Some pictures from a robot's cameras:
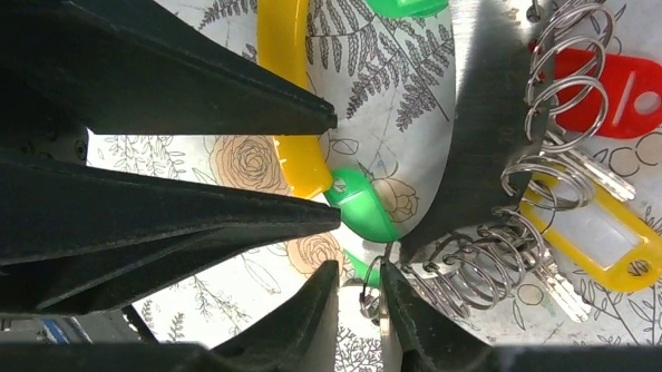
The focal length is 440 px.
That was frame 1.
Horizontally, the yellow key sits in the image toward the right.
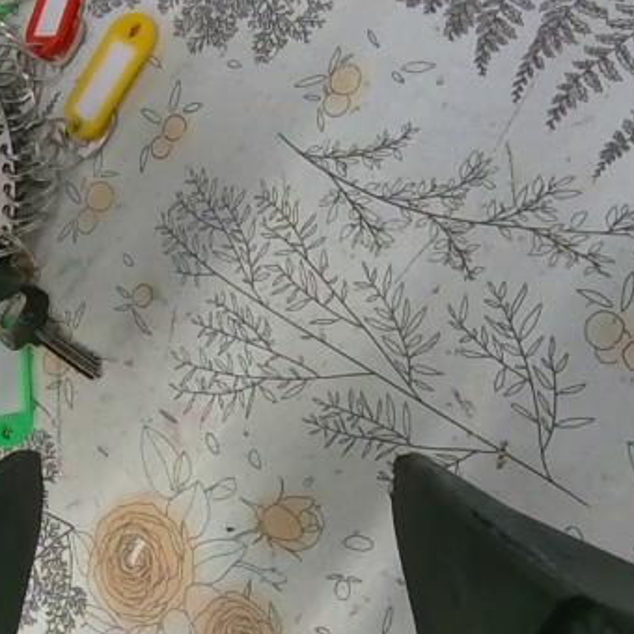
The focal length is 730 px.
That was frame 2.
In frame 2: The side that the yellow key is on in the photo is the left.
